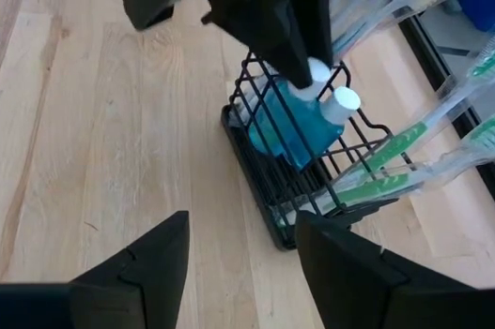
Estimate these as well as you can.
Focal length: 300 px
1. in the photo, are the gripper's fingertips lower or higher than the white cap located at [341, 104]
The gripper's fingertips are lower in the photo.
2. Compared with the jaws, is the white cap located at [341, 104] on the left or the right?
Right, that's it.
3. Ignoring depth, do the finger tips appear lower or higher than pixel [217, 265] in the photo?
The finger tips are higher in the photo.
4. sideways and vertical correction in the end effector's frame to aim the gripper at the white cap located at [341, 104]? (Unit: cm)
You'd move 8.4 centimetres right and 2.3 centimetres up.
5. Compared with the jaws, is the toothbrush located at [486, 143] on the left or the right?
Right, that's it.
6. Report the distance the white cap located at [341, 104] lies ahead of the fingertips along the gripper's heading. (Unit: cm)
13.0 centimetres ahead.
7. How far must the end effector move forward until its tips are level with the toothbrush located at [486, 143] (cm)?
3.4 centimetres.
